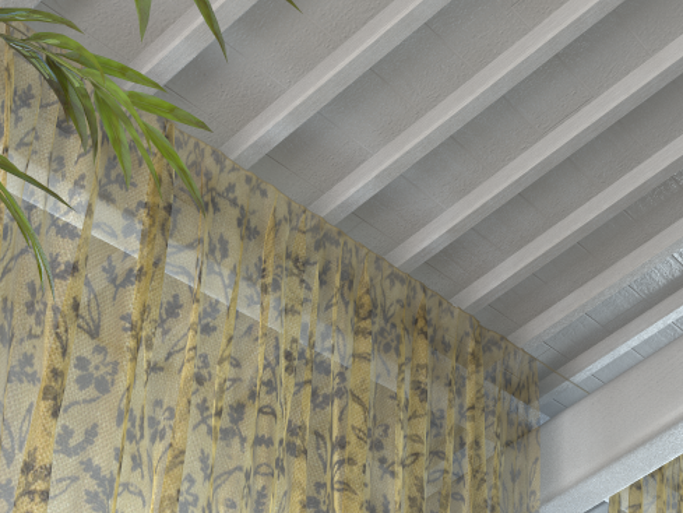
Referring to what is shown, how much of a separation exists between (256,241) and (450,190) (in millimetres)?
4748

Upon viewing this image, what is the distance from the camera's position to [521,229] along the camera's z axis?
4.42 m

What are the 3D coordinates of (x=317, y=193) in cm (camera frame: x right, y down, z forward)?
(-8, -20, 397)

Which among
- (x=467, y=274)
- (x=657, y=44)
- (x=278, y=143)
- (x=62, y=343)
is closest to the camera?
(x=278, y=143)

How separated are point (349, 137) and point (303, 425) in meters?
8.94

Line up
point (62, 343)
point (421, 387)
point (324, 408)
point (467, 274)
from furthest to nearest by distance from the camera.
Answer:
point (421, 387), point (62, 343), point (324, 408), point (467, 274)

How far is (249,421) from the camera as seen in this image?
8.49m

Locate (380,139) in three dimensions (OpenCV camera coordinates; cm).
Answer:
(12, -36, 387)

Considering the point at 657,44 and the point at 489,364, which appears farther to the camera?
the point at 489,364

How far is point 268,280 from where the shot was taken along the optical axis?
13116 millimetres

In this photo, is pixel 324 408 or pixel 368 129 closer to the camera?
pixel 368 129

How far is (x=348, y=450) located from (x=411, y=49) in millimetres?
8434

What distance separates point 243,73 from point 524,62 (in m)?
0.84

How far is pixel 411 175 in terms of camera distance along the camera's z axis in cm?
404

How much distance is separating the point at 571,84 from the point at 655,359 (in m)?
1.34

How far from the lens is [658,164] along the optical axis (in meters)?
4.29

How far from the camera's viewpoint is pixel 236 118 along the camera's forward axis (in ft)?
11.9

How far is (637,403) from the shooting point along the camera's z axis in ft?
15.5

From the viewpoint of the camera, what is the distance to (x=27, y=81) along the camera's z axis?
331 inches

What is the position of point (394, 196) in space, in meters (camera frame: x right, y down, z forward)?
(0.17, -0.19, 4.09)

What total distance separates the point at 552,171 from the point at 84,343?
16.4ft

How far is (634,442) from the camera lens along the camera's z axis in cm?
469

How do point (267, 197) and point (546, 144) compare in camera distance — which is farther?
point (267, 197)
